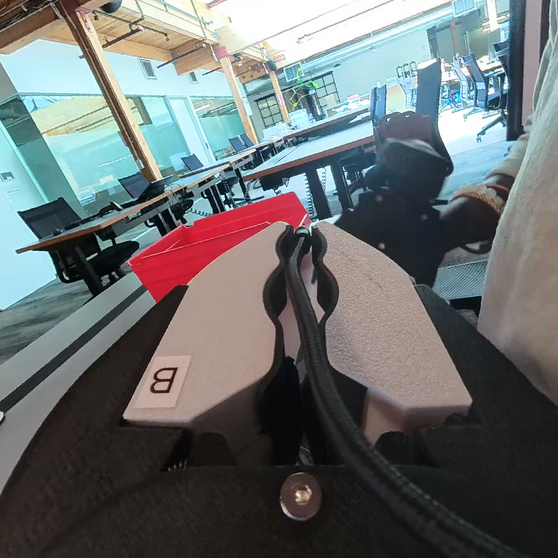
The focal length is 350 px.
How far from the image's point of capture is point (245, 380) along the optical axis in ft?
0.237

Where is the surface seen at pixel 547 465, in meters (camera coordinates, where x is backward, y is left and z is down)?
(-0.056, -0.043, 0.030)

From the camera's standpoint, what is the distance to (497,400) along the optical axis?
2.55 inches

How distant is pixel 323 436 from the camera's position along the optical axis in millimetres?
275

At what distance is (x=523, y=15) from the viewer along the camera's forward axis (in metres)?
0.542

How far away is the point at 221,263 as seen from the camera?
10.5cm

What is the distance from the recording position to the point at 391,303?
87mm

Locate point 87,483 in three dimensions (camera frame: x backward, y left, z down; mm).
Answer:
(-59, 29, 31)

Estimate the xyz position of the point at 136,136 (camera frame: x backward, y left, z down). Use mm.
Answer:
(-4571, 1804, -1860)

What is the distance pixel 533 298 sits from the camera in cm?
18.4

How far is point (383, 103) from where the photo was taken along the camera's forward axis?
3000 mm

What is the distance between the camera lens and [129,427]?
2.63 inches
